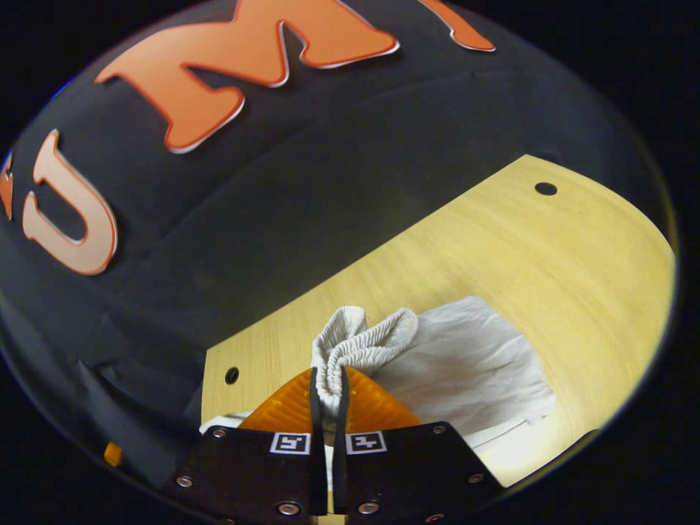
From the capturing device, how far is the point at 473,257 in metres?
0.38

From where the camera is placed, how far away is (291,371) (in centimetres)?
37.4

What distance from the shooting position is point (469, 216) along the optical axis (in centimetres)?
44.7

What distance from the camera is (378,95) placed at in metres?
0.23

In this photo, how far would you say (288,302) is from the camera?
18.42 inches

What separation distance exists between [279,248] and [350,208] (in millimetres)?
133

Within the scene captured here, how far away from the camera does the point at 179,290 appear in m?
0.32

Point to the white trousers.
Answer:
[468, 372]

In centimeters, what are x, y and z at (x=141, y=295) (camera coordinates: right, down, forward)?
(-36.2, 6.4, 28.5)

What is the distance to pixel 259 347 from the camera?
0.46 meters

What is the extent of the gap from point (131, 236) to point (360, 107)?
1.221ft

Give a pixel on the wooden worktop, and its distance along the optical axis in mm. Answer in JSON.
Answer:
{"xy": [512, 249], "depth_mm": 341}

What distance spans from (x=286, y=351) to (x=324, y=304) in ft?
0.44

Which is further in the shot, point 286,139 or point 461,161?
point 461,161

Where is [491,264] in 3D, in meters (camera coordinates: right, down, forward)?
(0.240, 0.002, 0.345)

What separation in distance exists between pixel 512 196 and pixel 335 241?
42.3 cm

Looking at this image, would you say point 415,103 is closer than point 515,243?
Yes

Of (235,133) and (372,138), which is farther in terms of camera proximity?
(372,138)

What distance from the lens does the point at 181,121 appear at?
0.495ft
